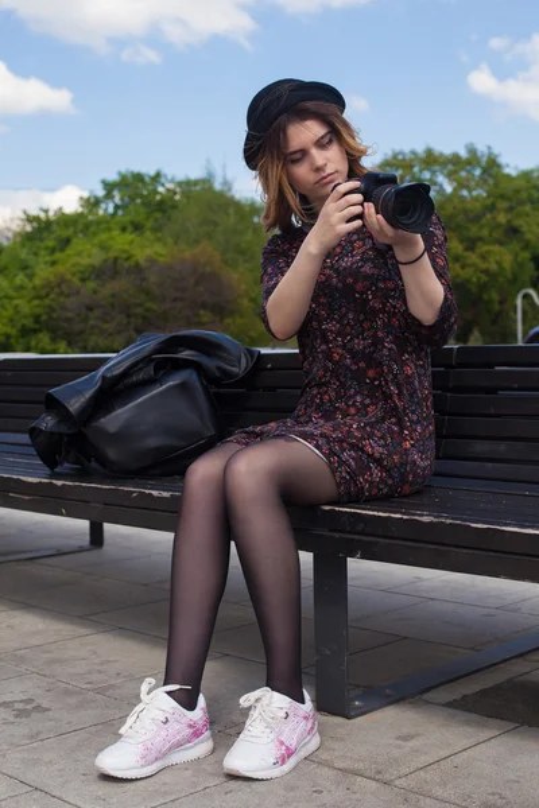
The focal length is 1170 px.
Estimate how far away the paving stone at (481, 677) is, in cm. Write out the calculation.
Endpoints: (423, 701), (538, 659)
True size ~ 38.6 cm
Size in pixels = sqrt((538 - 423)**2 + (701 - 659)**2) = 122 px
Distance = focal length * true size / size in pixels = 1170 * 38.6 / 122 = 370.2 cm
